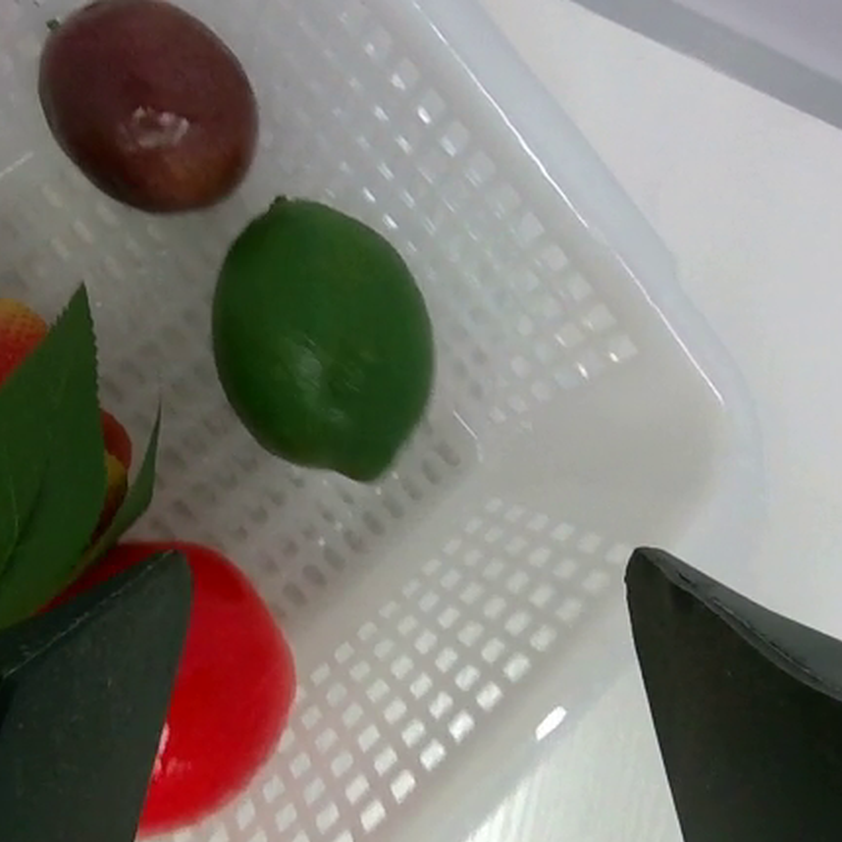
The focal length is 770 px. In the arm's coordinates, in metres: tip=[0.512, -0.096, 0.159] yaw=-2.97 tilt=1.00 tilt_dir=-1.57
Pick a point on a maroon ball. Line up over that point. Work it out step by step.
Maroon ball: pixel (148, 105)
Where the gripper would land: (318, 562)
Gap right in the picture ≈ -0.057 m
Gap up in the picture ≈ 0.128 m
Picture right, in the arm's axes = (cos(yaw), sin(yaw)) = (cos(-2.97), sin(-2.97)) = (-0.985, -0.171)
Picture up, in the arm's axes = (-sin(yaw), cos(yaw)) = (0.171, -0.985)
Move = gap right × picture right + gap up × picture up = -0.057 × (-0.985, -0.171) + 0.128 × (0.171, -0.985) = (0.078, -0.116) m
Goal = tip + move = (0.512, -0.096) + (0.078, -0.116) = (0.590, -0.212) m
Length of the move = √(0.078² + (-0.116)²) = 0.140 m
Lined up before moving (within 0.02 m)? 0.140 ≥ 0.02, so no
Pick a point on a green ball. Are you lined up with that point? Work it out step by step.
Green ball: pixel (326, 336)
Where the gripper would land: (318, 562)
Gap right in the picture ≈ -0.007 m
Gap up in the picture ≈ 0.063 m
Picture right, in the arm's axes = (cos(yaw), sin(yaw)) = (cos(-2.97), sin(-2.97)) = (-0.985, -0.171)
Picture up, in the arm's axes = (-sin(yaw), cos(yaw)) = (0.171, -0.985)
Move = gap right × picture right + gap up × picture up = -0.007 × (-0.985, -0.171) + 0.063 × (0.171, -0.985) = (0.018, -0.061) m
Goal = tip + move = (0.512, -0.096) + (0.018, -0.061) = (0.530, -0.157) m
Length of the move = √(0.018² + (-0.061)²) = 0.064 m
Lined up (within 0.02 m)? 0.064 ≥ 0.02, so no
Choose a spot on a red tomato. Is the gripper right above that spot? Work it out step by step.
Red tomato: pixel (222, 678)
Where the gripper would land: (318, 562)
Gap right in the picture ≈ -0.033 m
Gap up in the picture ≈ -0.028 m
Picture right, in the arm's axes = (cos(yaw), sin(yaw)) = (cos(-2.97), sin(-2.97)) = (-0.985, -0.171)
Picture up, in the arm's axes = (-sin(yaw), cos(yaw)) = (0.171, -0.985)
Move = gap right × picture right + gap up × picture up = -0.033 × (-0.985, -0.171) + (-0.028) × (0.171, -0.985) = (0.028, 0.033) m
Goal = tip + move = (0.512, -0.096) + (0.028, 0.033) = (0.540, -0.063) m
Length of the move = √(0.028² + 0.033²) = 0.043 m
Lined up (within 0.02 m)? 0.043 ≥ 0.02, so no
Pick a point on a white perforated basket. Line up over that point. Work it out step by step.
White perforated basket: pixel (550, 454)
Where the gripper would land: (318, 562)
Gap right in the picture ≈ 0.069 m
Gap up in the picture ≈ 0.035 m
Picture right, in the arm's axes = (cos(yaw), sin(yaw)) = (cos(-2.97), sin(-2.97)) = (-0.985, -0.171)
Picture up, in the arm's axes = (-sin(yaw), cos(yaw)) = (0.171, -0.985)
Move = gap right × picture right + gap up × picture up = 0.069 × (-0.985, -0.171) + 0.035 × (0.171, -0.985) = (-0.062, -0.046) m
Goal = tip + move = (0.512, -0.096) + (-0.062, -0.046) = (0.450, -0.142) m
Length of the move = √((-0.062)² + (-0.046)²) = 0.077 m
Lined up before moving (within 0.02 m)? 0.077 ≥ 0.02, so no
